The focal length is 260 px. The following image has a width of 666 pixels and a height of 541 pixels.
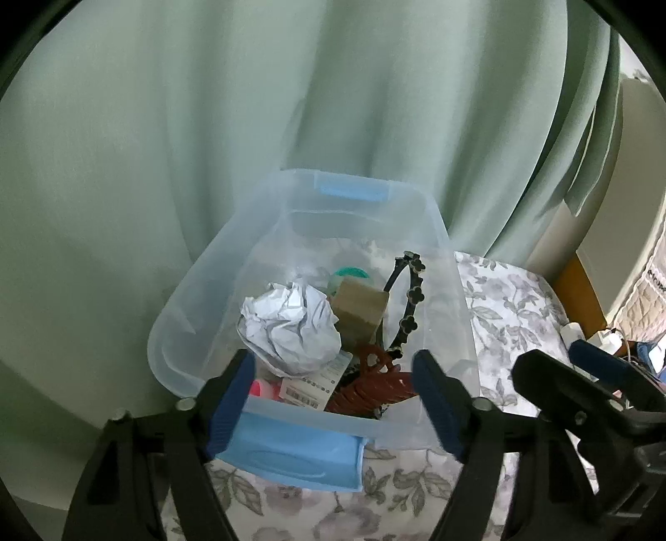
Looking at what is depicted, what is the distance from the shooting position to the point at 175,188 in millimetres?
305

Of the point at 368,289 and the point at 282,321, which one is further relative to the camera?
the point at 368,289

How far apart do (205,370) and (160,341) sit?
6.3 cm

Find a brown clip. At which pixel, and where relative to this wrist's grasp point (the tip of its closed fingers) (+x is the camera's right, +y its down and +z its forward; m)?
(371, 387), offset (0.036, 0.054, 0.078)

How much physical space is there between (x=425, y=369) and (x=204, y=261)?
175mm

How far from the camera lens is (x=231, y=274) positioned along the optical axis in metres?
0.231

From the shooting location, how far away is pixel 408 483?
200mm

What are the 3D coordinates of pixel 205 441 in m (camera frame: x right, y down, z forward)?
(-0.038, 0.048, 0.061)

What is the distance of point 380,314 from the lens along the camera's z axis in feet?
0.854

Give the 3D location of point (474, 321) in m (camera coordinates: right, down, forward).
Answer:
(0.226, 0.057, 0.353)

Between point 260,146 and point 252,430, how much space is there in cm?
33.4

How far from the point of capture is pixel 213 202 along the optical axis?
1.139ft

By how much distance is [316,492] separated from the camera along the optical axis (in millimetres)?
195

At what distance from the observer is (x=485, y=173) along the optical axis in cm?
30.7

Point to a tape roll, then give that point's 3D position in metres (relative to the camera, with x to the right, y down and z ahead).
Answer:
(358, 312), at (0.029, 0.028, 0.260)

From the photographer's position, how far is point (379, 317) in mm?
259

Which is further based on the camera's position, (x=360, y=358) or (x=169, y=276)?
(x=169, y=276)

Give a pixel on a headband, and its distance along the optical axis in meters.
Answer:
[410,308], 0.225 meters

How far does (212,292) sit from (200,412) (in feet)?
0.477

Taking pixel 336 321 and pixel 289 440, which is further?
pixel 336 321
